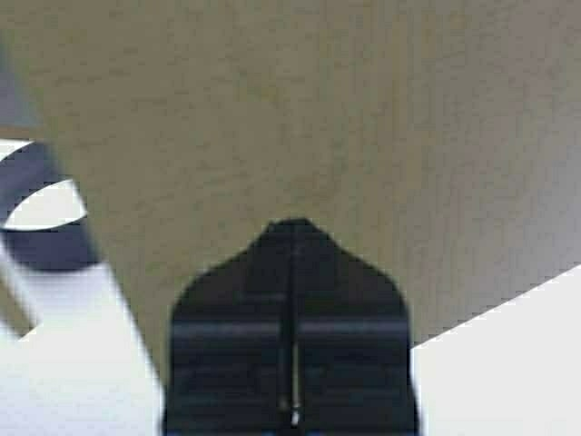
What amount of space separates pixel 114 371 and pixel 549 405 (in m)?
0.526

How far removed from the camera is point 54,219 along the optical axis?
0.926m

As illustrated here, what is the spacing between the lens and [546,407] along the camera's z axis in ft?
2.207

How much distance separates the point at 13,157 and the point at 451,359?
28.42 inches

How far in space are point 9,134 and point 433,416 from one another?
0.535m

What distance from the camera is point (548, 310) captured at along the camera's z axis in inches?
30.48

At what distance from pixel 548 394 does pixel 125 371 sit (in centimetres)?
51.4

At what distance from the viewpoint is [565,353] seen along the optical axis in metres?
0.725

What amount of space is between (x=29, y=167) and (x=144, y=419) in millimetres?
484

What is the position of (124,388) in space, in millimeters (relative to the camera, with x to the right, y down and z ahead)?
(-241, 227, 708)

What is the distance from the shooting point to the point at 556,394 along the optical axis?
2.247 feet

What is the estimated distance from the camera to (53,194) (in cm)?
97.0

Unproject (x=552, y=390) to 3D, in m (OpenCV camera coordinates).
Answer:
(0.273, 0.222, 0.689)

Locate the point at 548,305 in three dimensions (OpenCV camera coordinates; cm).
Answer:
(30.3, 13.7, 78.0)

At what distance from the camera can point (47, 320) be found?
2.573ft

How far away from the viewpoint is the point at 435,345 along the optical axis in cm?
73.6

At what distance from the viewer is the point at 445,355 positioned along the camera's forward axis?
72.8 centimetres

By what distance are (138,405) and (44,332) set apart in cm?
18.5
